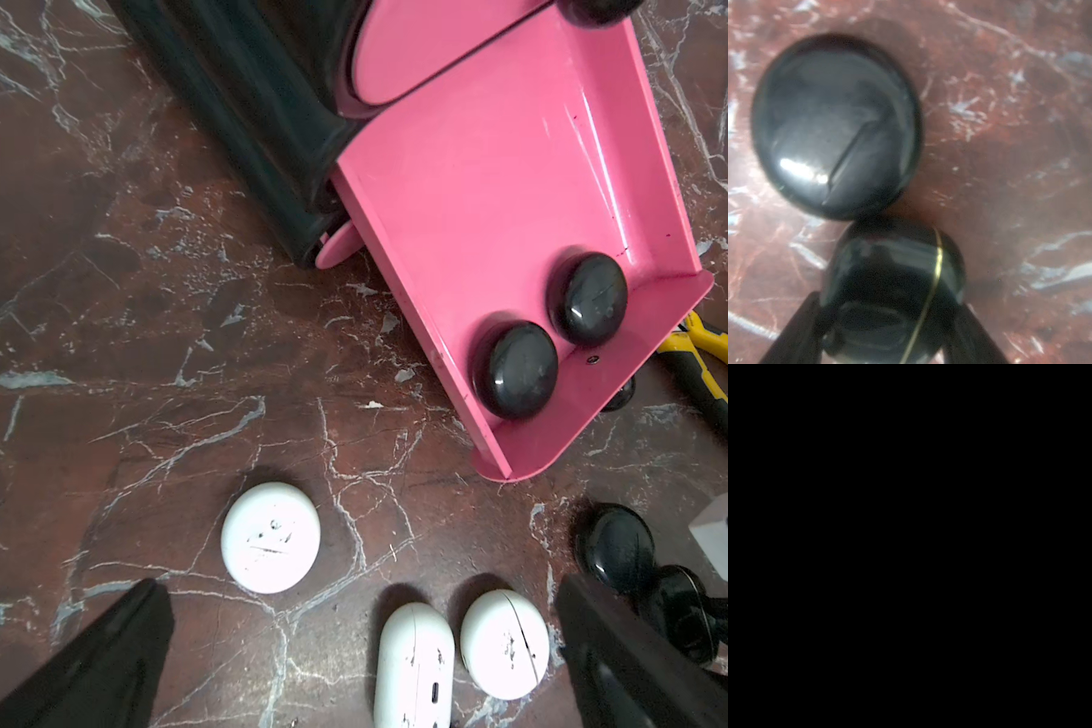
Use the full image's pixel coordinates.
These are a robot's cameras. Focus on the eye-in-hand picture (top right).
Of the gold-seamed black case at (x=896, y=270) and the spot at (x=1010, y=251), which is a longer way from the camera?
spot at (x=1010, y=251)
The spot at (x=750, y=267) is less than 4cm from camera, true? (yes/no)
no
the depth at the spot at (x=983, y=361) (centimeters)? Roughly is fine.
7
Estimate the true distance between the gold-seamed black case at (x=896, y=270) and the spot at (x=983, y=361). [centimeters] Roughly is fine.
3
